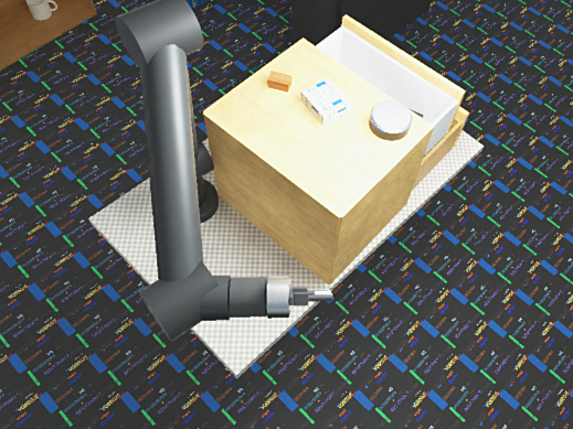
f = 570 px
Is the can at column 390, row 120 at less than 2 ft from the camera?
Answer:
nope
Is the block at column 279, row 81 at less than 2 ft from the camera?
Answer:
nope
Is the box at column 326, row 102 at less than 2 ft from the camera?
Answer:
nope
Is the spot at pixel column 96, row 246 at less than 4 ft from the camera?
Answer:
nope
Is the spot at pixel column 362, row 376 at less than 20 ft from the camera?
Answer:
yep
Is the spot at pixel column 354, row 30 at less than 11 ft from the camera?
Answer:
yep
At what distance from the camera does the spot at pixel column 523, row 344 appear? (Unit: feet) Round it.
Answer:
I'd estimate 7 ft.
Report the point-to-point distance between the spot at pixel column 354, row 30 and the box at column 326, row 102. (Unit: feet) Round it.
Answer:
Approximately 1 ft.
